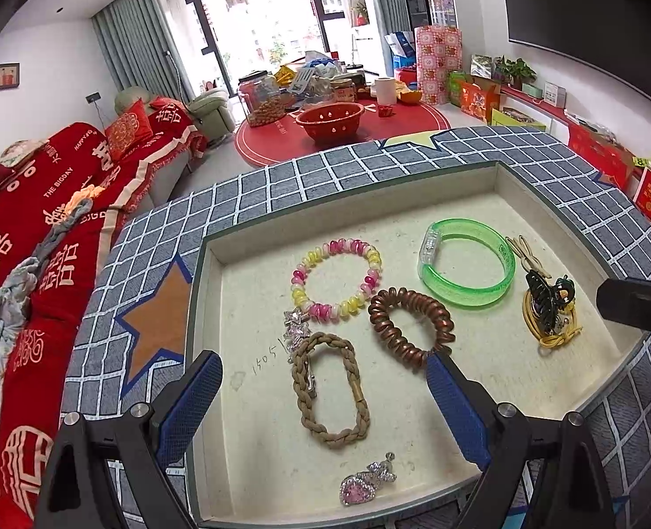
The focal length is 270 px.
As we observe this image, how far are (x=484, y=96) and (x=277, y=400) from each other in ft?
7.432

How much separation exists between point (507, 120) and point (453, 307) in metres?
1.919

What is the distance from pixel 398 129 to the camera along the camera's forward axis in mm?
653

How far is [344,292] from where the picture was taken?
187mm

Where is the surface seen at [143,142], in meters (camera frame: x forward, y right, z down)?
(1.394, -1.220, -0.841)

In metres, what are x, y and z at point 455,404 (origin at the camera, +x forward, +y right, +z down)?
(0.078, 0.045, 0.048)

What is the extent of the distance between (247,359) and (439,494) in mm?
143

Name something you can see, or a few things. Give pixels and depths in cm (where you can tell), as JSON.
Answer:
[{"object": "cluttered red round table", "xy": [277, 142], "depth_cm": 74.7}, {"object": "red sofa", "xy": [35, 223]}, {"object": "pink heart brooch", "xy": [365, 483], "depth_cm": 9.9}, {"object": "braided tan bracelet", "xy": [330, 391]}, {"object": "green bangle", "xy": [466, 263]}, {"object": "brown coil hair tie", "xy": [409, 327]}]

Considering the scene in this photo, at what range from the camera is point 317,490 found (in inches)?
4.12

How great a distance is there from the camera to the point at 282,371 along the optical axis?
0.513 ft

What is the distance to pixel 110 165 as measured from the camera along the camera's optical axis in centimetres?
139.5

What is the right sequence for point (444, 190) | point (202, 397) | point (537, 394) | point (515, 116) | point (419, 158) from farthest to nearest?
point (515, 116), point (419, 158), point (444, 190), point (537, 394), point (202, 397)

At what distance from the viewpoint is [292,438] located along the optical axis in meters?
0.128

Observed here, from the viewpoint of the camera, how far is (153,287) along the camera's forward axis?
241mm

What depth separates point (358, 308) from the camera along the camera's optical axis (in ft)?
0.575

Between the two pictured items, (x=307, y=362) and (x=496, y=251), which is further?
(x=496, y=251)

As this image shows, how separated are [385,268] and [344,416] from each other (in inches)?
4.20

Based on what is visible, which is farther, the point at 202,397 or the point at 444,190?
the point at 444,190
